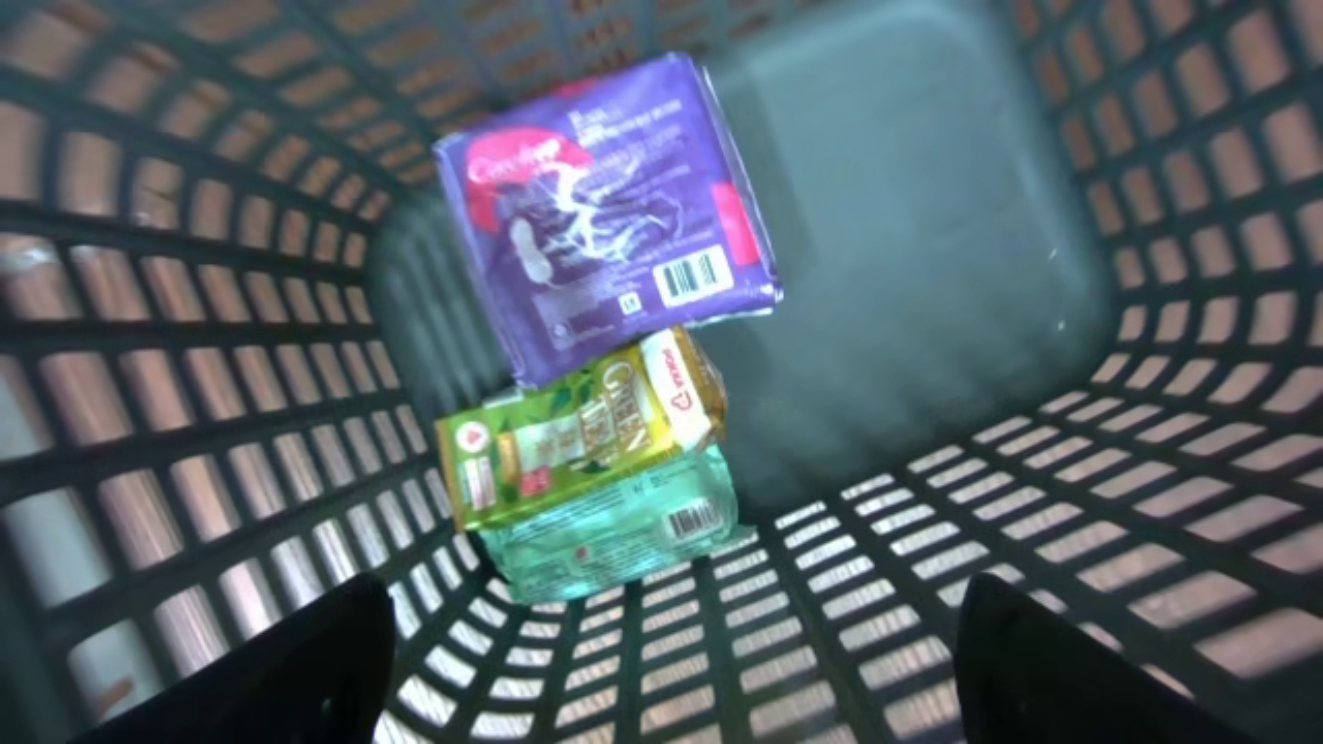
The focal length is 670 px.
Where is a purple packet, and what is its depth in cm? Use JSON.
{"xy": [594, 182], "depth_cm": 30.0}
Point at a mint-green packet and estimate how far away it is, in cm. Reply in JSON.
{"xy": [654, 519], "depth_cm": 32.8}
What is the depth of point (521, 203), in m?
0.30
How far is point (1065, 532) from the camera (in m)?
0.23
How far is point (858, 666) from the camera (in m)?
0.21
